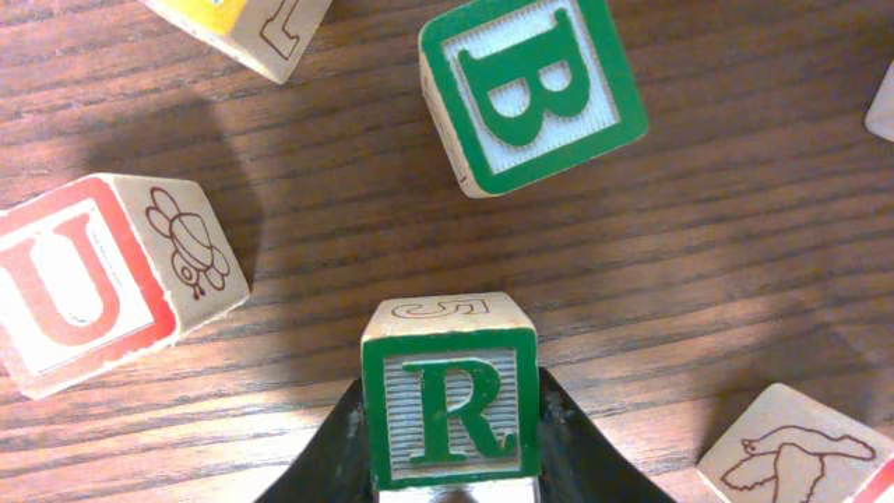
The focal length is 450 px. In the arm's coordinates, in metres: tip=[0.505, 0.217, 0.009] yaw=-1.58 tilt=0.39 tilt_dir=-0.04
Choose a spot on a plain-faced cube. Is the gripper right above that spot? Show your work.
Plain-faced cube: pixel (796, 454)
Spot straight below the gripper: (441, 415)
Offset right in the picture ≈ 0.073 m
Offset up in the picture ≈ -0.007 m
Picture right, in the arm's axes = (cos(yaw), sin(yaw)) = (cos(-1.58), sin(-1.58)) = (-0.009, -1.000)
Picture up, in the arm's axes = (-sin(yaw), cos(yaw)) = (1.000, -0.009)
Move = offset right * picture right + offset up * picture up = 0.073 * (-0.009, -1.000) + (-0.007) * (1.000, -0.009) = (-0.008, -0.073) m
New position = tip + move = (0.505, 0.217) + (-0.008, -0.073) = (0.497, 0.144) m
Distance to move = sqrt((-0.008)^2 + (-0.073)^2) = 0.073 m
Lined up (within 0.02 m)? 0.073 >= 0.02, so no
